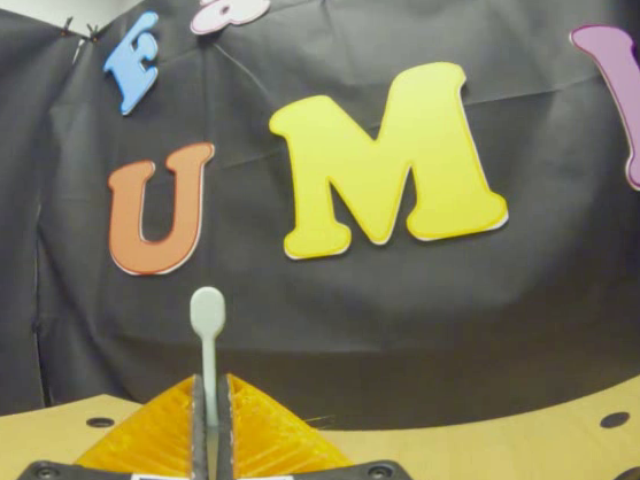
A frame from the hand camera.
Tell me the distance between the surface at [264, 346] and the surface at [198, 111]. Give it in centimetres. A rough figure will do.
56
How far is the surface at [309, 409] to the surface at [349, 45]? Give it in centimetres. A rough figure will do.
72
Estimate depth: the surface at [309, 409]. Give it in centimetres. A rough figure will do.
52
Need depth of the surface at [351, 114] from the camera. Give it in centimetres. A rough figure will do.
59
